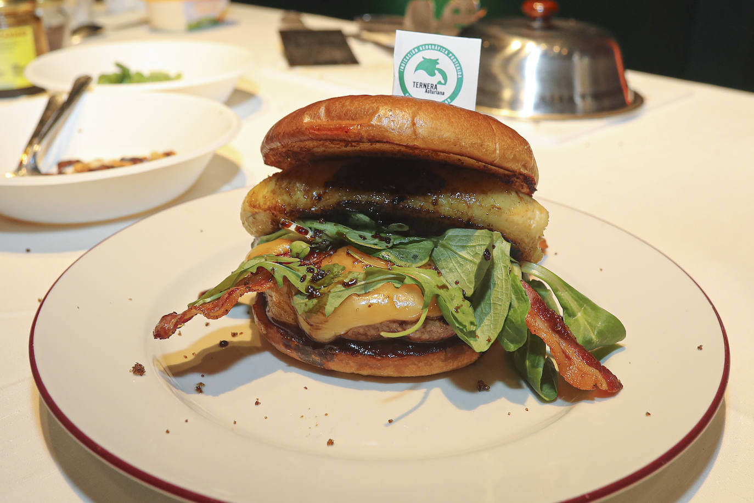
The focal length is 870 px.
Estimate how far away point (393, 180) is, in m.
0.38
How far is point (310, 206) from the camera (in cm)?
38.0
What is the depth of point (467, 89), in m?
0.39
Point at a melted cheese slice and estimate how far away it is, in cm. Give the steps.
Location: (361, 302)
Edges: (246, 257), (441, 314)
Size in the image = √((441 - 246)² + (314 - 257)²) = 203 px
Real size ≈ 8.1 cm
Depth = focal length · real size / size in the image = 870 · 8.1 / 203 = 34.7 cm
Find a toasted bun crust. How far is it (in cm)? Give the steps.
Location: (402, 137)
Edges: (275, 125), (530, 147)
Size in the image = √((530 - 275)² + (147 - 125)²) = 256 px
Real size ≈ 10.1 cm
Depth = focal length · real size / size in the image = 870 · 10.1 / 256 = 34.3 cm
